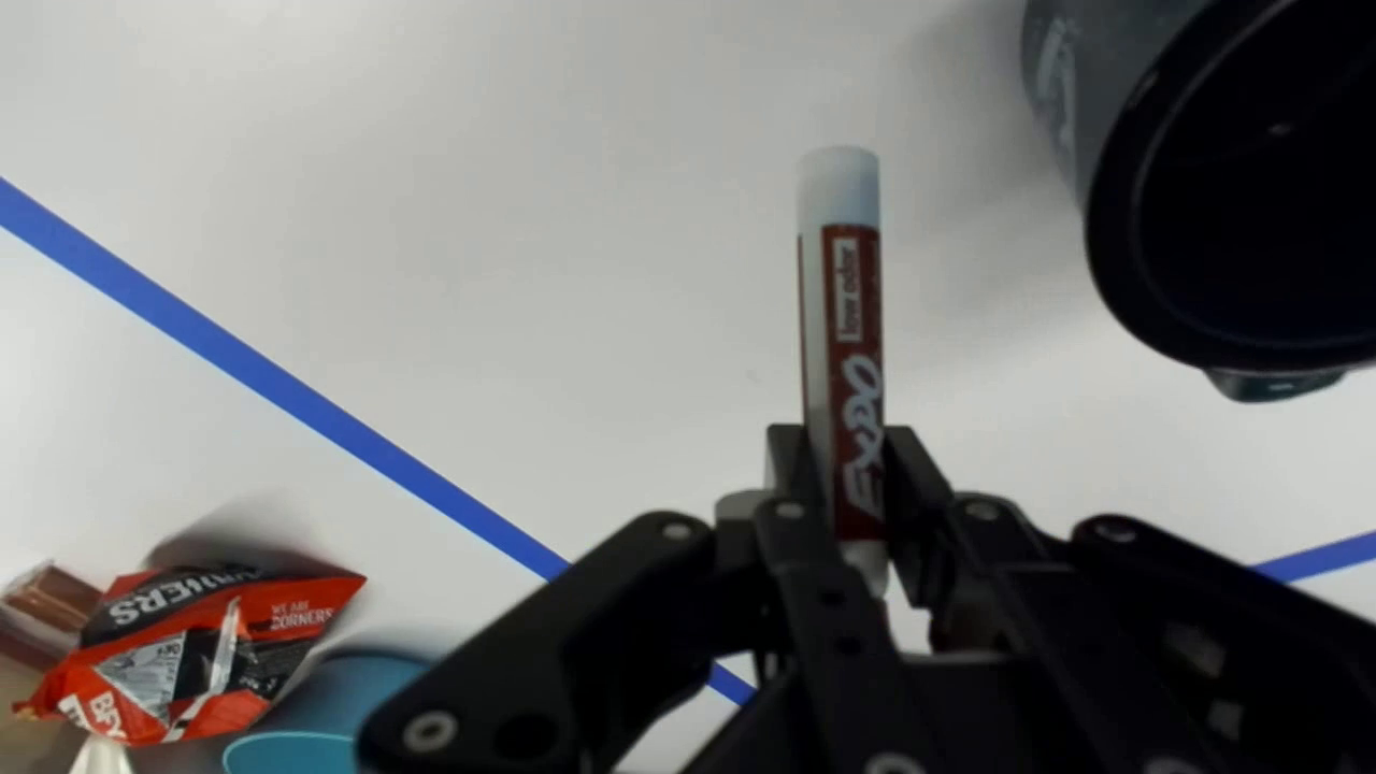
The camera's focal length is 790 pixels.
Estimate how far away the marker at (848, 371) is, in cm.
15.0
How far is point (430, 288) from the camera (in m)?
0.304
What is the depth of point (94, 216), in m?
0.293
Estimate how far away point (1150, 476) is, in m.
0.340
